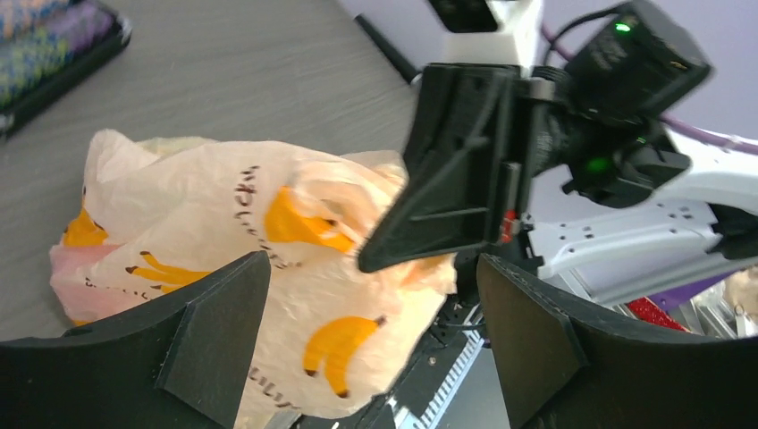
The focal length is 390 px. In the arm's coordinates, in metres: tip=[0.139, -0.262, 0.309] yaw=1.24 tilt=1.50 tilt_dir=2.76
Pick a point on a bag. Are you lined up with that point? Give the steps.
Bag: pixel (193, 200)
Going straight down, the gripper lands at: (293, 323)
Error right in the image ~ -0.065 m
Error up in the image ~ 0.053 m
Image right, in the arm's axes = (cos(yaw), sin(yaw)) = (cos(1.24), sin(1.24)) = (0.325, 0.946)
Image up, in the arm's axes = (-sin(yaw), cos(yaw)) = (-0.946, 0.325)
Move = error right * image right + error up * image up = -0.065 * (0.325, 0.946) + 0.053 * (-0.946, 0.325) = (-0.071, -0.044) m
Target = tip + move = (0.139, -0.262) + (-0.071, -0.044) = (0.068, -0.306) m
Length of the move = sqrt((-0.071)**2 + (-0.044)**2) = 0.084 m
Lined up (within 0.02 m)? 0.084 >= 0.02, so no
